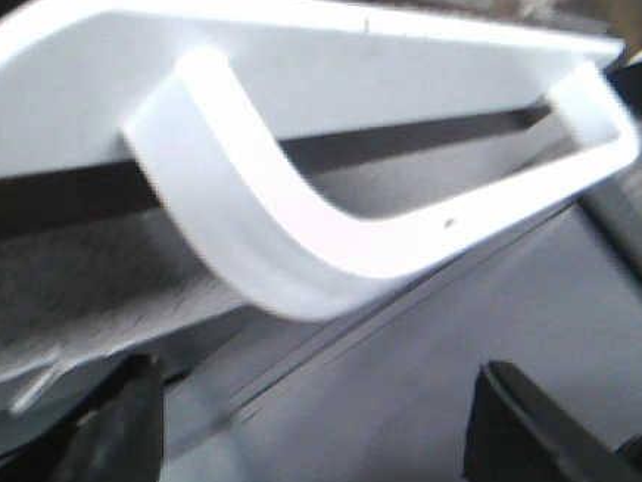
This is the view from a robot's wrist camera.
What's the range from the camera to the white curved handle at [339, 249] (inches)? Approx. 3.2 in.
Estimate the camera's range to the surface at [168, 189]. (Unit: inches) Approx. 3.3 in.
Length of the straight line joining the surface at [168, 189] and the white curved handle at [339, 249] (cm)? Approx. 2.1 cm.
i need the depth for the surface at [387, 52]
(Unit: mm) Approx. 106 mm.
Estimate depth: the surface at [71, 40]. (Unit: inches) Approx. 2.5 in.
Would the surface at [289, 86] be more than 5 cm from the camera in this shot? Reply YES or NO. YES.
